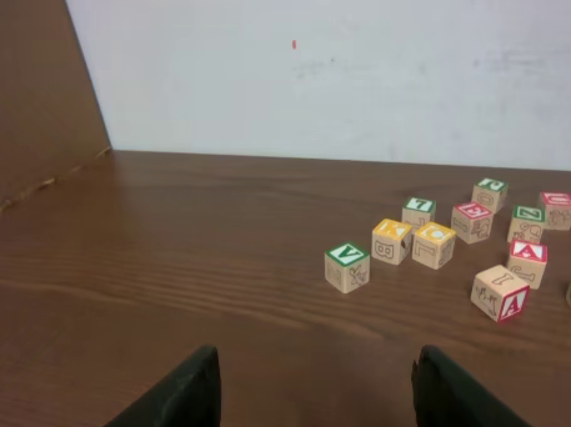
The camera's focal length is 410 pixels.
Does the yellow-faced cube at (x=434, y=236) lie left or right of the jaws?
=> Right
Left or right: which way must the jaws travel to line up with the green-faced cube at (x=345, y=257)?
=> Right
Ignoring left-right and up-down, how far ahead of the fingers along the tool axis is the green-faced cube at (x=345, y=257) in metres?
=> Approx. 0.239 meters
